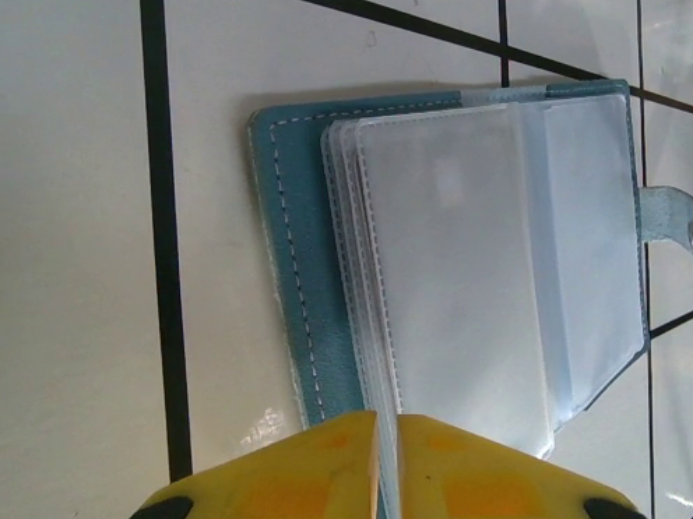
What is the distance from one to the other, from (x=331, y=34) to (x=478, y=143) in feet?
0.13

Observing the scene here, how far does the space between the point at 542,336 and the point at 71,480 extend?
113 mm

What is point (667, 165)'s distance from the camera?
23.3 cm

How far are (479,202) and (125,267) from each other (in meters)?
0.08

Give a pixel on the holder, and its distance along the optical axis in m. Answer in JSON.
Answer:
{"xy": [289, 251], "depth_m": 0.099}

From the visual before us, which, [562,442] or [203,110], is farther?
[562,442]

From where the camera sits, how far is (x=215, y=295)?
0.316ft

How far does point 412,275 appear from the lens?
0.361 feet

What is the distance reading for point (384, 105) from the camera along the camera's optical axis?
116mm

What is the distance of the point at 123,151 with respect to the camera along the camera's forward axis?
0.281ft

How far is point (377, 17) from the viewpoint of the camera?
0.12 metres

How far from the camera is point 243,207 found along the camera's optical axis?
99 mm

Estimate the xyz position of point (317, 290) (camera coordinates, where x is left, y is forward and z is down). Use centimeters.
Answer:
(0.5, 10.3, 0.6)

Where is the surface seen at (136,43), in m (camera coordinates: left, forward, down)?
(0.033, 0.086, -0.034)

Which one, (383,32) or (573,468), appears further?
(573,468)

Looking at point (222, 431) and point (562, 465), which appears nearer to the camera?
point (222, 431)

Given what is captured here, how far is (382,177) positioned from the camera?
10.4 centimetres

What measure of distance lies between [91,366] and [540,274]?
109mm
